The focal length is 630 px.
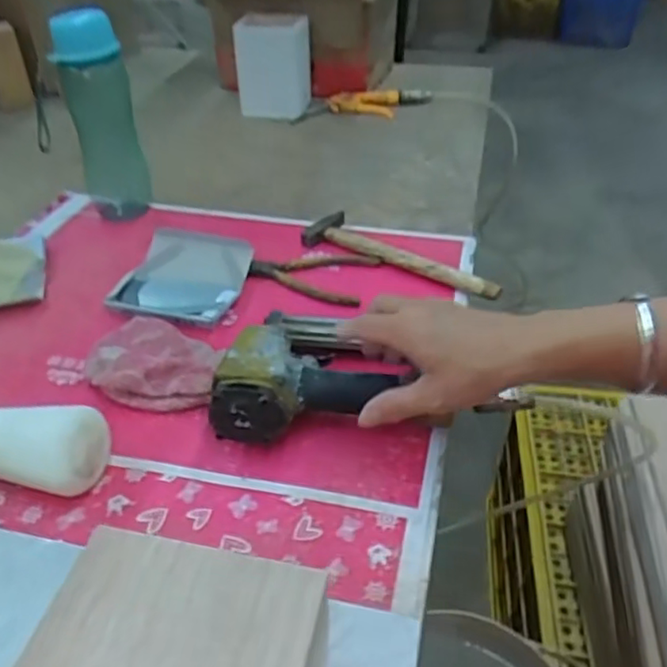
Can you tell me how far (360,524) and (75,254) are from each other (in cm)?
50.9

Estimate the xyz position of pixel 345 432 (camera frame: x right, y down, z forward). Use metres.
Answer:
(0.010, 0.081, 0.514)

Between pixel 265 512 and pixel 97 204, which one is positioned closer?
pixel 265 512

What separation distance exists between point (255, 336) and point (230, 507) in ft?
0.475

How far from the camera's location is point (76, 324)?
2.172 feet

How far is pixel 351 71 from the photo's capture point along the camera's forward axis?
3.890 ft

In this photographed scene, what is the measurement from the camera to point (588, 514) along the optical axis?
0.722m

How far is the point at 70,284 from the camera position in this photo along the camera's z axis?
71.4cm

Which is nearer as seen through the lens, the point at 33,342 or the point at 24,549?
the point at 24,549

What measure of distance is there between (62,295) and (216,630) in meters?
0.510

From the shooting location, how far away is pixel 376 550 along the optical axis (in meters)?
0.431

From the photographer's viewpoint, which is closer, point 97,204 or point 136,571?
point 136,571

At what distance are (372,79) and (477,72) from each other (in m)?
0.234

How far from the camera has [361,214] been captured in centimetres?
80.9

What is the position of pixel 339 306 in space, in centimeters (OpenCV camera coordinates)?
(0.6, -2.8, 66.4)

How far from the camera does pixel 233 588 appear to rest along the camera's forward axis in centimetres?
30.2

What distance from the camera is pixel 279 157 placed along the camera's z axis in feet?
3.096

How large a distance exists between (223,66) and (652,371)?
3.697 ft

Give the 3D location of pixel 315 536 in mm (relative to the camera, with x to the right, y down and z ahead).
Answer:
(-12, 143, 442)

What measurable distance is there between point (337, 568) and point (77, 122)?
0.641 meters

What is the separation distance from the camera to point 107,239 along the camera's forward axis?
795 mm

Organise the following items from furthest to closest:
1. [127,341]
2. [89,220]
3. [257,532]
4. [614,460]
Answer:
[89,220], [614,460], [127,341], [257,532]

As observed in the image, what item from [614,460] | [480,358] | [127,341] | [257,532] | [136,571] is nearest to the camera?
[136,571]
